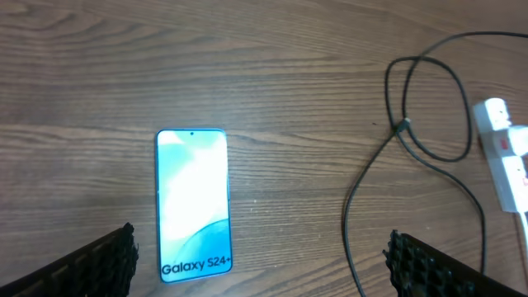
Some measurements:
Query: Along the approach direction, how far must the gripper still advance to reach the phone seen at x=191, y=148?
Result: 0.194 m
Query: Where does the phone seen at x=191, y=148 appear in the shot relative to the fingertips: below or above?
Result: Above
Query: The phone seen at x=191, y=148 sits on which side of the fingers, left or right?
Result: Left
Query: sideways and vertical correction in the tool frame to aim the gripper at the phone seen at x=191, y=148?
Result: 0.080 m left; 0.057 m down
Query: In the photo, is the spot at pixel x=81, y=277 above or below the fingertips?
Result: Below
